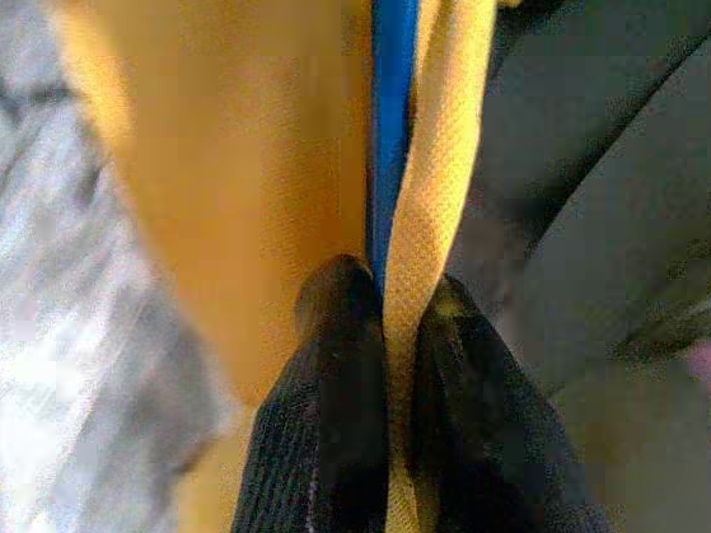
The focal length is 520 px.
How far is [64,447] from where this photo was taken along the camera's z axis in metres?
0.637

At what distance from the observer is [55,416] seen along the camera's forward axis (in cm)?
64.9

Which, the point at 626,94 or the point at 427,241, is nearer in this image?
the point at 427,241

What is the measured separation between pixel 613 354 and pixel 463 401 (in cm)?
40.3

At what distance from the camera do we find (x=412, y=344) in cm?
7.2

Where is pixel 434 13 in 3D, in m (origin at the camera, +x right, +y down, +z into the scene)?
(0.010, -0.032, 0.066)

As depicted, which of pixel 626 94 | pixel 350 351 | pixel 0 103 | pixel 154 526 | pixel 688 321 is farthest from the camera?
pixel 0 103

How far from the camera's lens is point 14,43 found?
2.730 feet

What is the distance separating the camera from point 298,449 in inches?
2.22

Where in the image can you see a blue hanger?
[392,102]

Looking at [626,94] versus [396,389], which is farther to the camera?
[626,94]

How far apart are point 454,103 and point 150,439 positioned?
0.691m

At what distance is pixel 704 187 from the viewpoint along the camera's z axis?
34.0 cm

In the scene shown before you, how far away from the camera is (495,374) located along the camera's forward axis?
6.3cm

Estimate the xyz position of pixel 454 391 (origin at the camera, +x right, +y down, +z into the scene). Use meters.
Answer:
(0.012, 0.015, 0.061)

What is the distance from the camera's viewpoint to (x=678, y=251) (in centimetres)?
35.7

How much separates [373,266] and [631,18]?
46.5cm
